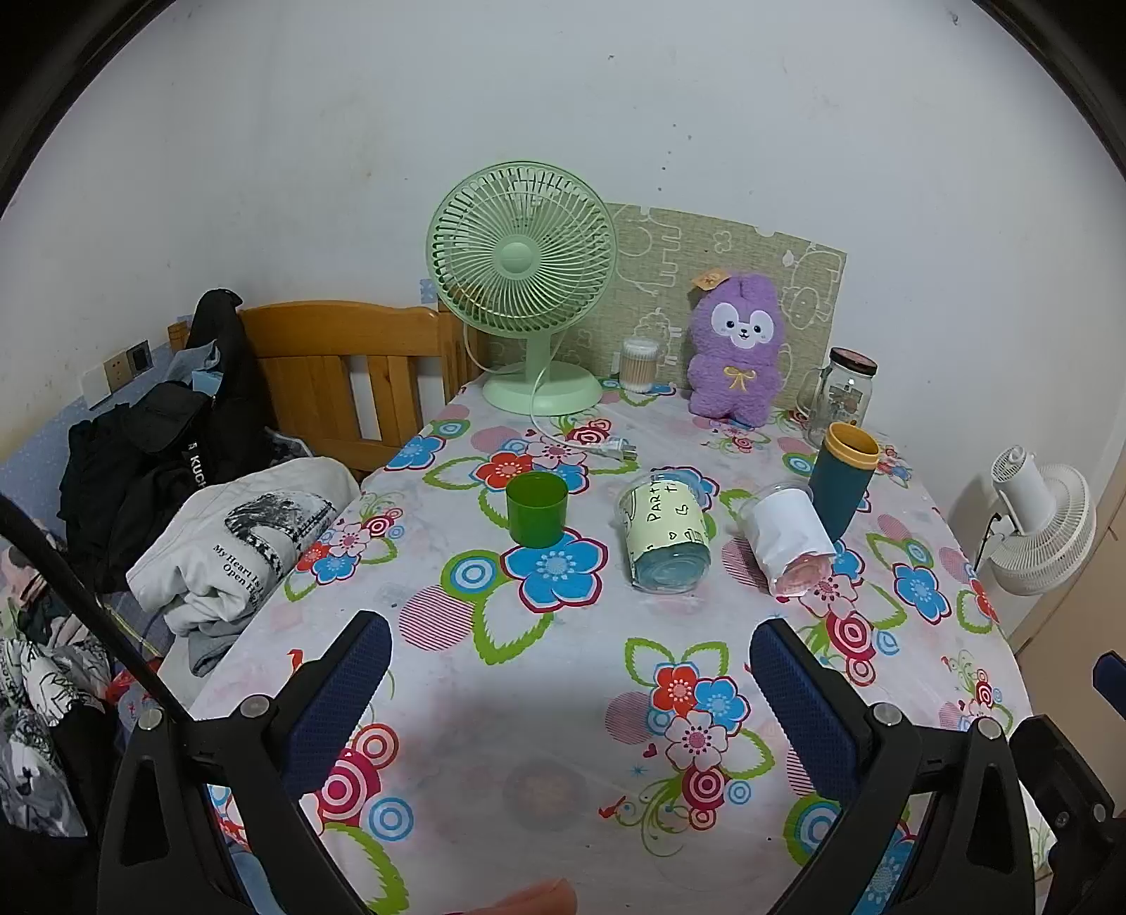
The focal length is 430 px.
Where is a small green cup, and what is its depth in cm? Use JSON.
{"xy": [537, 509], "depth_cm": 34.2}
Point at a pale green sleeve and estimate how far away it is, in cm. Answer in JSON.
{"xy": [663, 532], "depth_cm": 29.8}
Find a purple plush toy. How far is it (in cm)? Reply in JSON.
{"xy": [736, 349], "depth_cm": 53.8}
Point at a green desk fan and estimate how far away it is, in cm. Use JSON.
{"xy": [523, 282], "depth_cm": 43.5}
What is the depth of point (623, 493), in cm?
43.7
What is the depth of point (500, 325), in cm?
48.8
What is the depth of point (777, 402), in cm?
65.8
